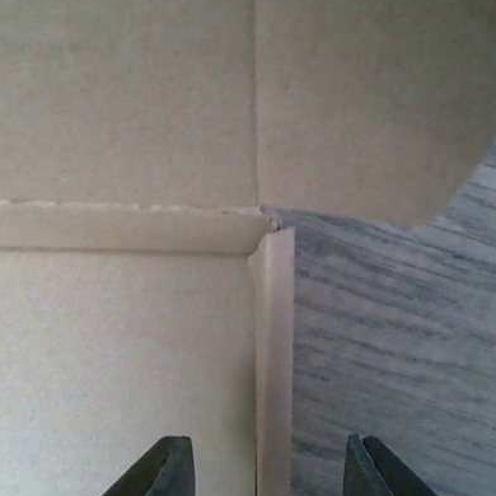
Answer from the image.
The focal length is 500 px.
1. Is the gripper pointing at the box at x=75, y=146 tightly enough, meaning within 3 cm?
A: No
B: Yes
A
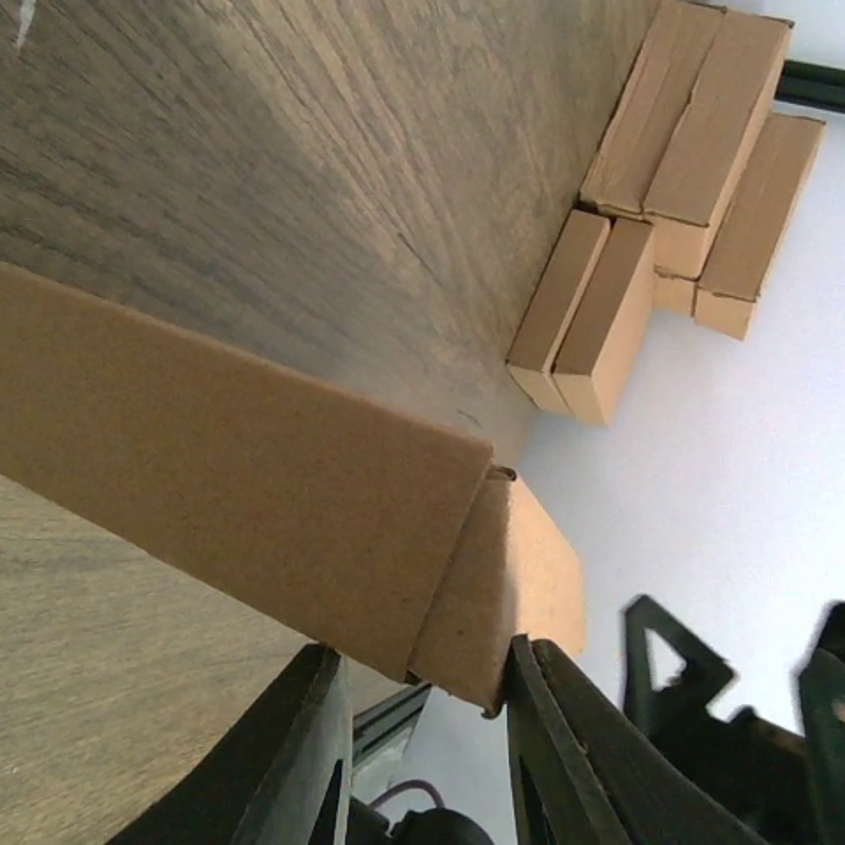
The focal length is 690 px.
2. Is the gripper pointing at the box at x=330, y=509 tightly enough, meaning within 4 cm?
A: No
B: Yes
B
